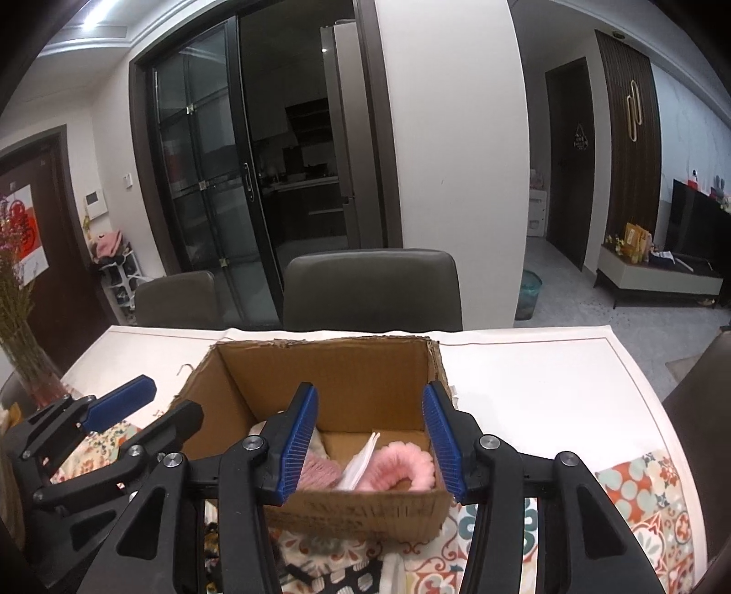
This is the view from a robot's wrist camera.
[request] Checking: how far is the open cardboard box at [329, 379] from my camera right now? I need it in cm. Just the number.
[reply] 28.0
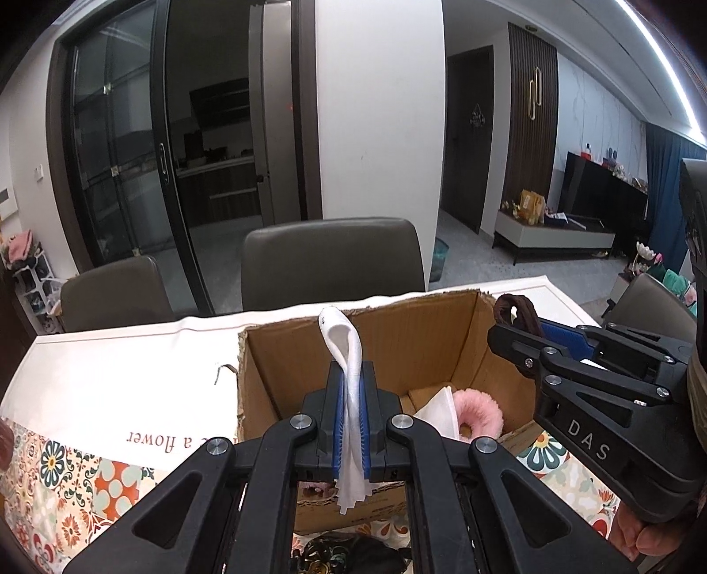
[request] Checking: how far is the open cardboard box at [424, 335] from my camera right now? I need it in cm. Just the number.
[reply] 26.3
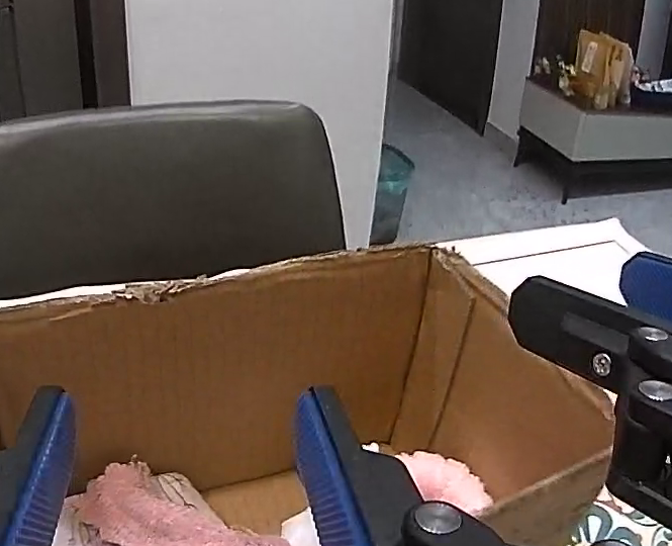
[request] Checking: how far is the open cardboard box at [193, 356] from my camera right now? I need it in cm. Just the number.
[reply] 27.5
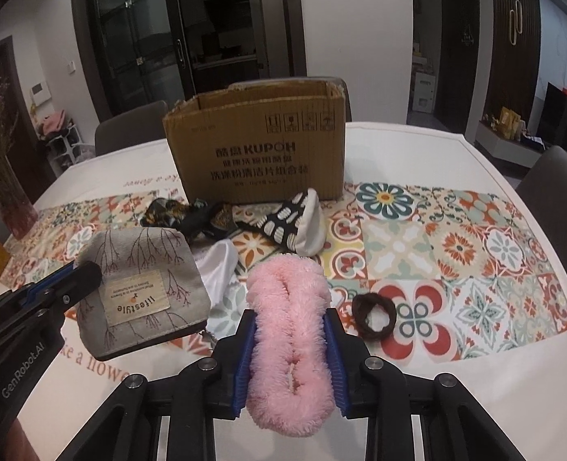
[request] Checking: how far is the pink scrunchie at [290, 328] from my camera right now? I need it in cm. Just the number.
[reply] 10.0
